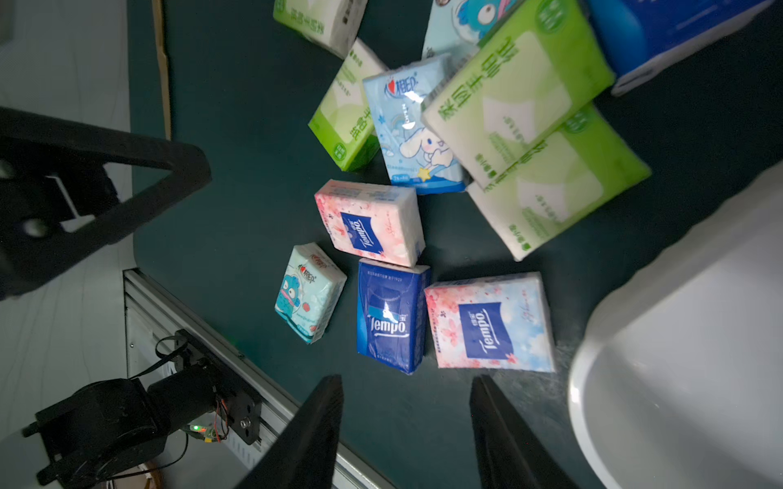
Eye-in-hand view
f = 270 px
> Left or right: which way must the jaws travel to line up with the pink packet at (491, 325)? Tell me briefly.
Easy: right.
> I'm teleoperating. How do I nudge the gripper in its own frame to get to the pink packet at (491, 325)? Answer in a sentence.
The TCP reaches the pink packet at (491, 325) after a tool-frame translation of 54 millimeters to the right, 33 millimeters down and 69 millimeters forward.
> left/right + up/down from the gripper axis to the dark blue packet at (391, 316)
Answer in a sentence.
Go 8 millimeters to the left and 49 millimeters down.
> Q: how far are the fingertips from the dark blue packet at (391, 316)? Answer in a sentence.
It measures 109 millimeters.
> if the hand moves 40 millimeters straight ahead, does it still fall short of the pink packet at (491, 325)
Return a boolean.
true
